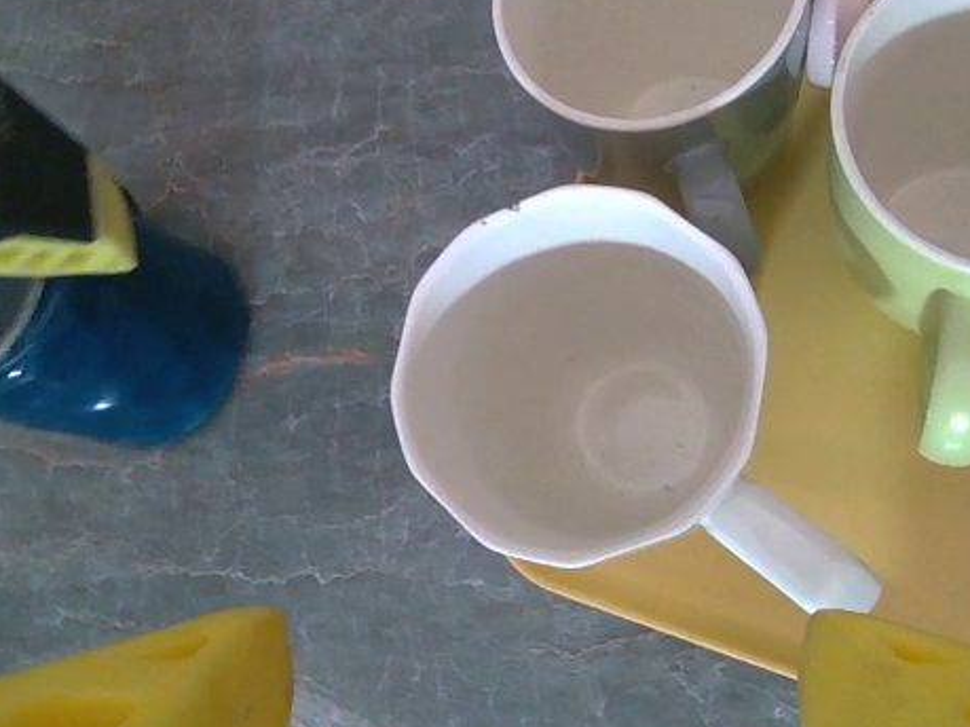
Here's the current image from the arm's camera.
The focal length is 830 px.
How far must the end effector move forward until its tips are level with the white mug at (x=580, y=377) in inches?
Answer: roughly 6.7 in
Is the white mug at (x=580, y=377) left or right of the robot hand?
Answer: right
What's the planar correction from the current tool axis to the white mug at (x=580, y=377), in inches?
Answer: 0.4 in right, 2.3 in down
